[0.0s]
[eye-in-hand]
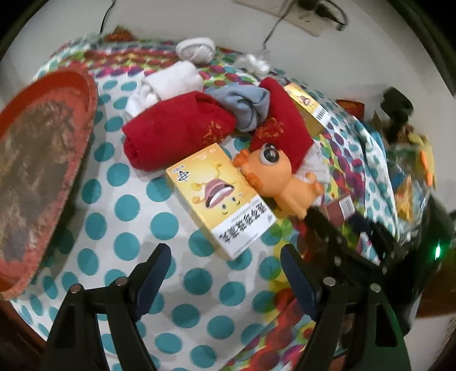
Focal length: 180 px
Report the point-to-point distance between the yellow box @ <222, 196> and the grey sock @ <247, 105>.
around 8.8 cm
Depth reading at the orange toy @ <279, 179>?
around 13.7 cm
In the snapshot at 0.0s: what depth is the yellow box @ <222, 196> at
around 13.1 cm
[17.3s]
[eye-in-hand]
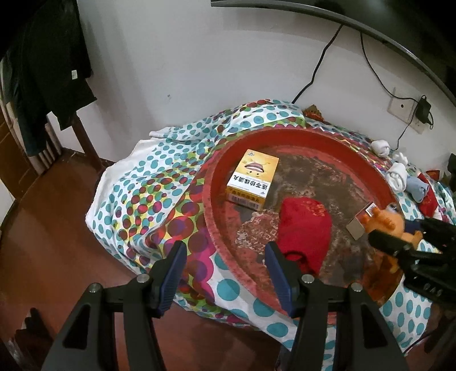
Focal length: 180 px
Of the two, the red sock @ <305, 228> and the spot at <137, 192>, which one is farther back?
the spot at <137, 192>
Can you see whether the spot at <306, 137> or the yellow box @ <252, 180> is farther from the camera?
the spot at <306, 137>
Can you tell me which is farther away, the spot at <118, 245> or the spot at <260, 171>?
the spot at <118, 245>
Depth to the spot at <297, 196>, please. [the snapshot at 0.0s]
around 13.9 cm
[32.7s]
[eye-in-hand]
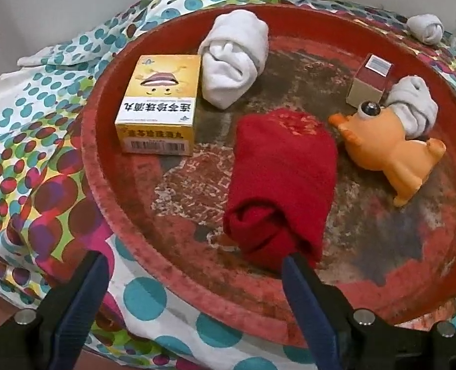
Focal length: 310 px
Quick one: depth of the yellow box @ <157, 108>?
around 18.8 cm
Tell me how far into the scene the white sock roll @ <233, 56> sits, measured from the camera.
around 21.2 cm
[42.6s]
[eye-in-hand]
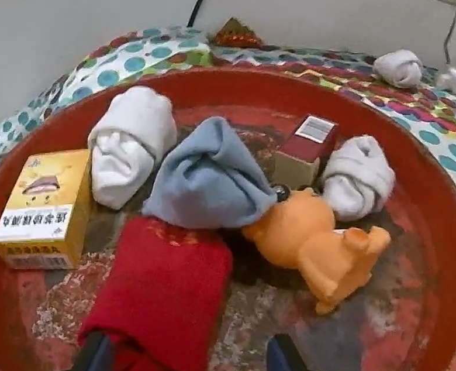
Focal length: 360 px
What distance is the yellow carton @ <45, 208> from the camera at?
around 19.6 cm
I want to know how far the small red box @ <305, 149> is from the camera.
around 24.2 cm
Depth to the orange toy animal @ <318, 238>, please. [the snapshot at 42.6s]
around 17.2 cm
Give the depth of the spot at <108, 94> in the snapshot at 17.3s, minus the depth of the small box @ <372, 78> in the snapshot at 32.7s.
40.4 cm
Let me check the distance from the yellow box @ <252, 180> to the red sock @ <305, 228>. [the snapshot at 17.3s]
around 9.3 cm
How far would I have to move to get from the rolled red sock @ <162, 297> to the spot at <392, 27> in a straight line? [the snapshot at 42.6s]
around 48.4 cm
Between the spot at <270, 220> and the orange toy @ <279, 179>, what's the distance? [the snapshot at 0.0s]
around 3.3 cm
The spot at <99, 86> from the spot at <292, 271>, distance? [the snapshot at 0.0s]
around 30.3 cm
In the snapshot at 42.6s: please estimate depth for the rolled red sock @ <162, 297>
around 13.7 cm
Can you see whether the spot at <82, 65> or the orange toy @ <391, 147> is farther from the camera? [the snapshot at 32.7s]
the spot at <82, 65>
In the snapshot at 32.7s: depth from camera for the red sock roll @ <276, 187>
around 13.2 cm
